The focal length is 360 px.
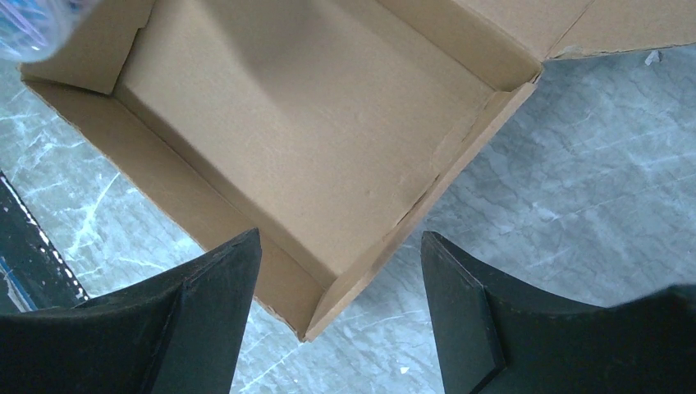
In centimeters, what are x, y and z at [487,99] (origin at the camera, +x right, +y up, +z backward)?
(8.3, 6.0, -22.1)

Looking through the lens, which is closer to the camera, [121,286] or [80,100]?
[80,100]

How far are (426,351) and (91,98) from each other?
0.31m

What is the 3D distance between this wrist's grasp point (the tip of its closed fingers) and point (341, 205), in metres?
0.10

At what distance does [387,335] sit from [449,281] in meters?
0.17

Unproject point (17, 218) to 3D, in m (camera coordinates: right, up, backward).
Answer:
(-0.319, -0.022, -0.334)

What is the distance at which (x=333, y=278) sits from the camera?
260mm

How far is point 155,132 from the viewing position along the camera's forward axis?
0.28 meters

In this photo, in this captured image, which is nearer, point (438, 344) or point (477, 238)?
point (438, 344)

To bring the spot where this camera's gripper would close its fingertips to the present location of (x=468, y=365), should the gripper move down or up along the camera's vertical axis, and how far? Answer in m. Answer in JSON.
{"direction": "down", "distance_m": 0.024}

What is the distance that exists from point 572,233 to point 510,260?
0.04m

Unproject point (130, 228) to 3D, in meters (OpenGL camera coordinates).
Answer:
(-0.192, -0.029, -0.303)

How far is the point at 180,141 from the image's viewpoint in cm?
27.7

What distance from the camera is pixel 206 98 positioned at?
0.876 feet

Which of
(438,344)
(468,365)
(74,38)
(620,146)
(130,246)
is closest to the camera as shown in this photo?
(468,365)

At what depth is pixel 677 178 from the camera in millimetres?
203

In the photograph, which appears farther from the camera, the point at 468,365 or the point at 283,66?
the point at 283,66

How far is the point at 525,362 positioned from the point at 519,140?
0.19m

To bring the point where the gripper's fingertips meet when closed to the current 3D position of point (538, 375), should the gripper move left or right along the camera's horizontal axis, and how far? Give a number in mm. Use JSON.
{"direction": "right", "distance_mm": 37}

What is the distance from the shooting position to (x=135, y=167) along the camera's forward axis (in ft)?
0.78

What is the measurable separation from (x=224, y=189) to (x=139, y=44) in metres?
0.13

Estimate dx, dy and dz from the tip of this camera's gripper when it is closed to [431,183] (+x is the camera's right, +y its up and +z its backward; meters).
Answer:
(0.057, 0.027, -0.086)

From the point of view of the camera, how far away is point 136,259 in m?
0.31

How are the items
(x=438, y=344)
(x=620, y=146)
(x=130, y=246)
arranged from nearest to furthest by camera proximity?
(x=438, y=344)
(x=620, y=146)
(x=130, y=246)

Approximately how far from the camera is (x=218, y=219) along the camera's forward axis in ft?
0.81

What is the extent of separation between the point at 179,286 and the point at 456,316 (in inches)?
2.86

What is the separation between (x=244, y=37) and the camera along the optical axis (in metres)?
0.25
